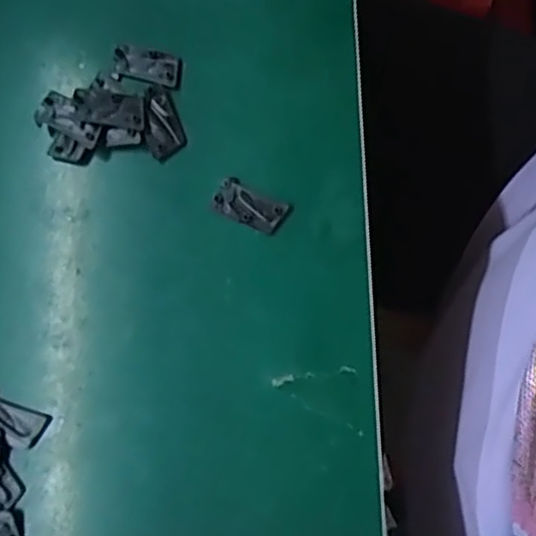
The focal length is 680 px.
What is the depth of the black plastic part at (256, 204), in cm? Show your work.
Endpoints: (217, 189), (283, 222)
Physical size ≈ 3.4 cm
Size in the image = sqrt((283 - 217)^2 + (222 - 189)^2) = 74 px
Depth = focal length * physical size / size in the image = 680 * 3.4 / 74 = 31.2 cm
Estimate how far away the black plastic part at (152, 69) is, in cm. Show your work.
Endpoints: (113, 57), (181, 73)
Physical size ≈ 3.4 cm
Size in the image = sqrt((181 - 113)^2 + (73 - 57)^2) = 70 px
Depth = focal length * physical size / size in the image = 680 * 3.4 / 70 = 33.0 cm
